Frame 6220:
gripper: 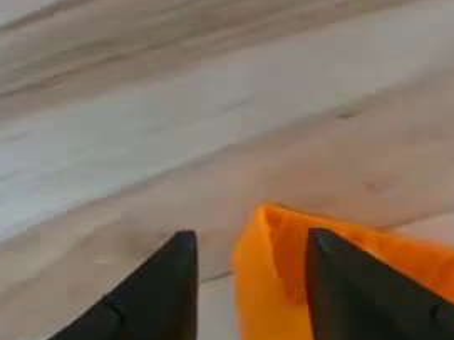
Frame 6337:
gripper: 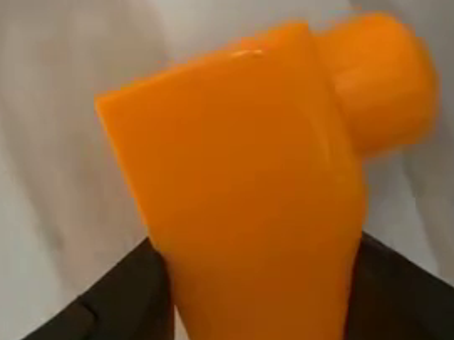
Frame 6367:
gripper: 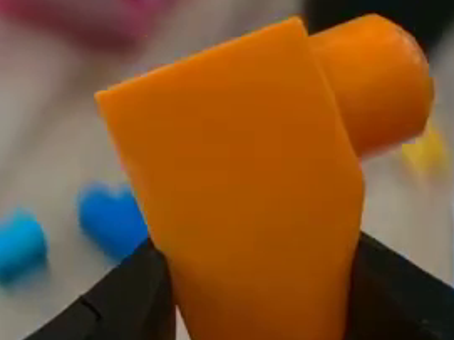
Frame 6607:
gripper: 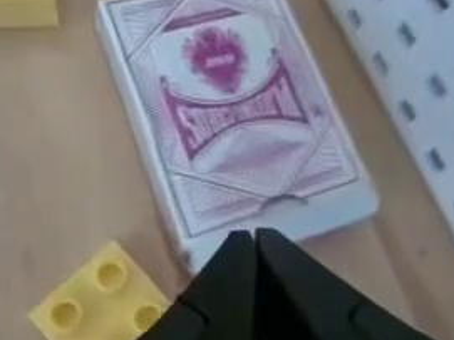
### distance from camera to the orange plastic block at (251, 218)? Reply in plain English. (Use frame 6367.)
0.093 m or so.

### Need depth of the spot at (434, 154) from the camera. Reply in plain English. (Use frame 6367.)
0.453 m or so.

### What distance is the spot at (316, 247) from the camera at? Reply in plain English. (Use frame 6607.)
Roughly 0.189 m.

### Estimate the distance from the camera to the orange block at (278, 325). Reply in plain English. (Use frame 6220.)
It's 0.122 m away.

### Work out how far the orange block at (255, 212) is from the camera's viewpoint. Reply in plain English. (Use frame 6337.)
0.091 m.

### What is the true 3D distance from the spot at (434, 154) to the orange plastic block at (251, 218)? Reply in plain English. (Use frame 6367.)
Around 0.398 m.

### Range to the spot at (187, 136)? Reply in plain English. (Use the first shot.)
0.119 m or so.

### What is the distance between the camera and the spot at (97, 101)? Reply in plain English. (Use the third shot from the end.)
About 0.086 m.

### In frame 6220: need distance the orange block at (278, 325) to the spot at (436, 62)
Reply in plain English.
Somewhere around 0.066 m.

